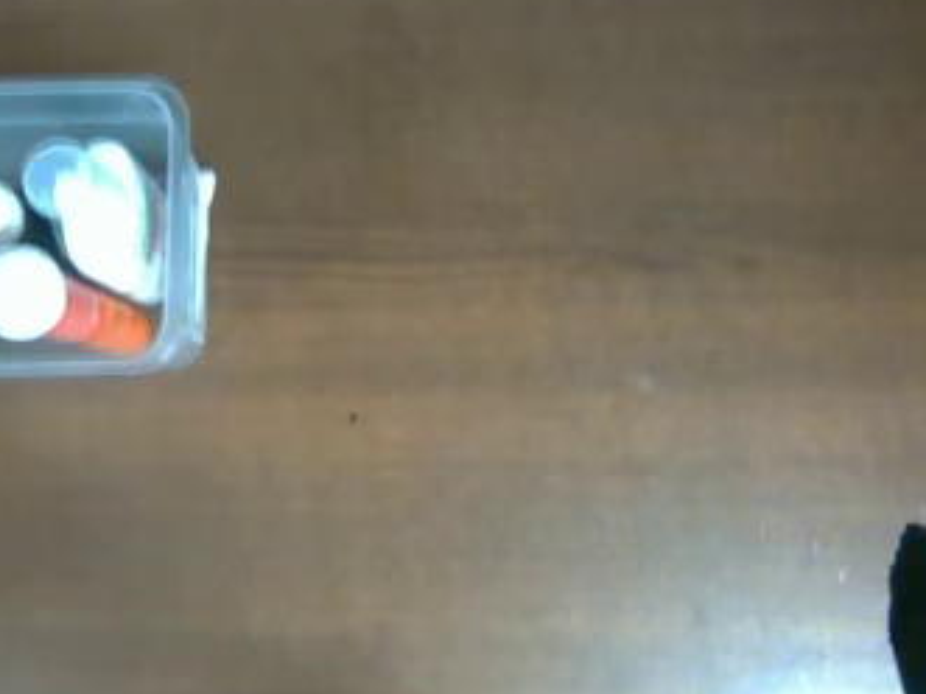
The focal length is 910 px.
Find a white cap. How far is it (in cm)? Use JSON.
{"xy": [20, 286], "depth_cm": 35.5}
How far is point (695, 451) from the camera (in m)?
0.47
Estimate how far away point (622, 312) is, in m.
0.49
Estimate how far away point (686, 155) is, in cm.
50.4
